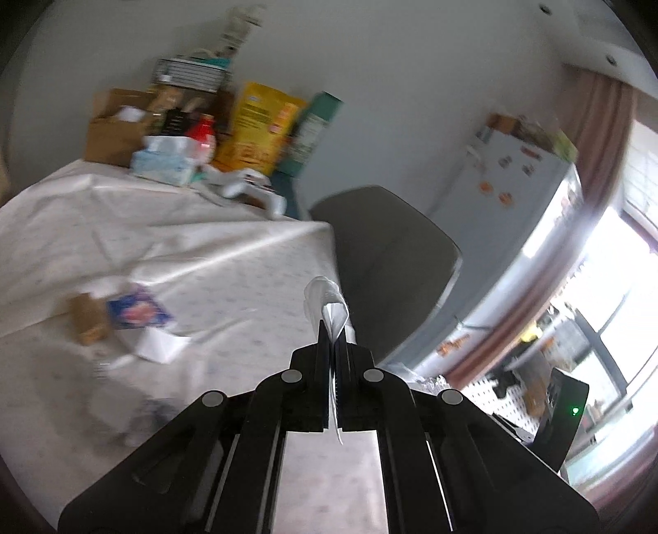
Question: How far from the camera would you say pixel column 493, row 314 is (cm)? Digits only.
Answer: 102.5

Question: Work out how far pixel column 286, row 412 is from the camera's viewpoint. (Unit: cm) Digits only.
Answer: 6.7

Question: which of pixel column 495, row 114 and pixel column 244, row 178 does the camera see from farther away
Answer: pixel column 495, row 114

